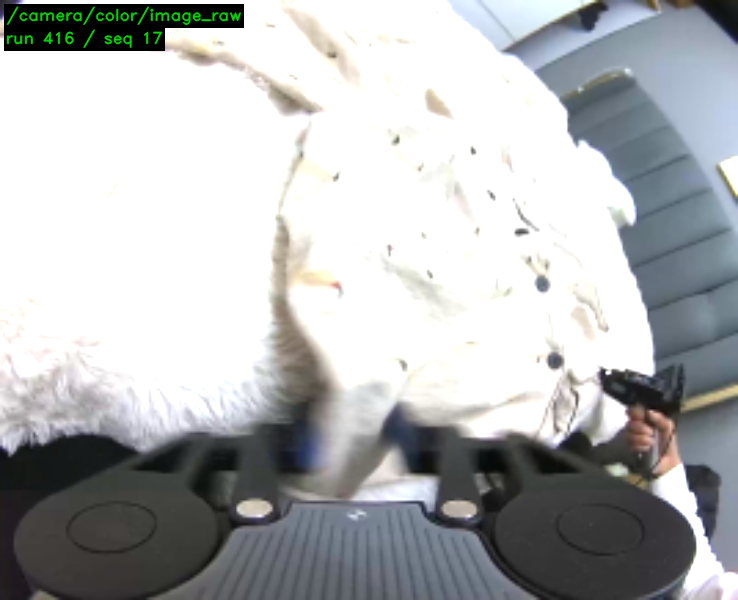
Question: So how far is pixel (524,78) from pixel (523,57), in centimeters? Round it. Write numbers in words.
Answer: One hundred thirteen centimetres.

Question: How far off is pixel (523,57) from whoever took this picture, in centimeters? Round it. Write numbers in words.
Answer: One hundred seventy-seven centimetres.

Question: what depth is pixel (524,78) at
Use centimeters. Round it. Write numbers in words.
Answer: One hundred seventeen centimetres.

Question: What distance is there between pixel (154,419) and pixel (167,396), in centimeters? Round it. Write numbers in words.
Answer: One centimetre.

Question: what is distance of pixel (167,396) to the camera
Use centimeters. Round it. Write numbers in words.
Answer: Twelve centimetres.

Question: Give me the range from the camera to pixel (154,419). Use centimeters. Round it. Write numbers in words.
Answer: Twelve centimetres.

